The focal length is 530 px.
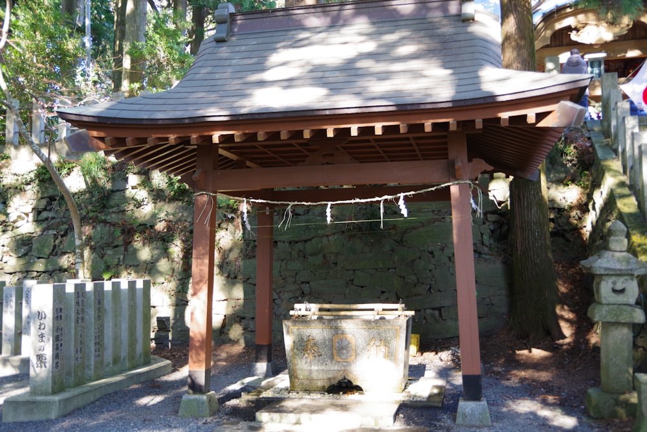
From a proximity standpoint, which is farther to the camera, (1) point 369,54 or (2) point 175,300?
(2) point 175,300

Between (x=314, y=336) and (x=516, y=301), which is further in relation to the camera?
(x=516, y=301)

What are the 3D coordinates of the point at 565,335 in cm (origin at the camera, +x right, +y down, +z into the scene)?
(385, 190, 843)

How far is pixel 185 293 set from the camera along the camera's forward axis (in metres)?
10.6

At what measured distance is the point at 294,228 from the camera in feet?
34.2

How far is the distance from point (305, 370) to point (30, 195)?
885 cm

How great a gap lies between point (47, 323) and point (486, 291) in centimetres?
695

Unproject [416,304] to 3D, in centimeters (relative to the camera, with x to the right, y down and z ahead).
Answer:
(169, 161, 964)

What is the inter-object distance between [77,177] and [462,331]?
9.83 metres

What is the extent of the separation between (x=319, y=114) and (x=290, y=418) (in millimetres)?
3150

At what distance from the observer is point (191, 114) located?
5562 mm

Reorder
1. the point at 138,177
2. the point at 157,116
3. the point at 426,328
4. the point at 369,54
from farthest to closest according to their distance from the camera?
the point at 138,177
the point at 426,328
the point at 369,54
the point at 157,116

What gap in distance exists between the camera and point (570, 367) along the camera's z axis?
738cm

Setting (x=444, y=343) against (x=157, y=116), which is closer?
(x=157, y=116)

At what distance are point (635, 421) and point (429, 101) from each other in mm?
3465

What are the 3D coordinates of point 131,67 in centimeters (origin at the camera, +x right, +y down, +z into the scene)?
(-453, -352, 1254)

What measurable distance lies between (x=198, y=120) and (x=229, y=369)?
475 centimetres

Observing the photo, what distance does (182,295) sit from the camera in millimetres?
10633

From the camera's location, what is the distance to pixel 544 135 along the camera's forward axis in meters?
5.70

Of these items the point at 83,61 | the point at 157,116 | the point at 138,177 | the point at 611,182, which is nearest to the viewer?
the point at 157,116

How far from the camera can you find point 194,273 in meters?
6.11

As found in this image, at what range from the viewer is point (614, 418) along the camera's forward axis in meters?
5.31

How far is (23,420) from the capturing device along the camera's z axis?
5785mm
